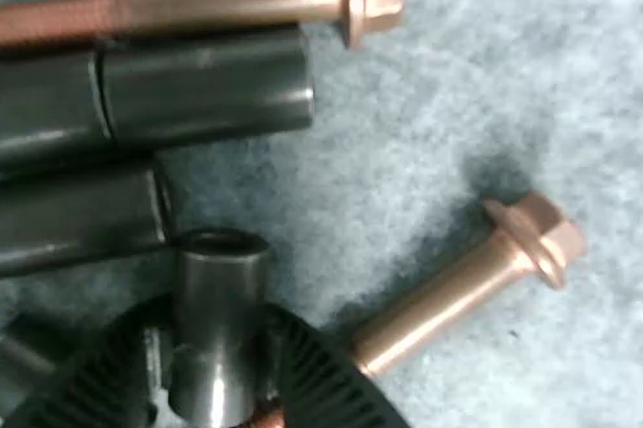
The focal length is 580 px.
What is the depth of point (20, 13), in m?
0.10
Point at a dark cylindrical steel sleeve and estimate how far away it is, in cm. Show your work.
Pixel: (58, 220)
Edge pixels: (60, 173), (73, 263)
Size in pixels = √((73 − 60)² + (263 − 173)²) = 91 px
Actual size ≈ 1.5 cm
Distance from the camera = focal length × actual size / size in pixels = 580 × 1.5 / 91 = 9.6 cm
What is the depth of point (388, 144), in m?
0.11
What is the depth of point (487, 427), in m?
0.12
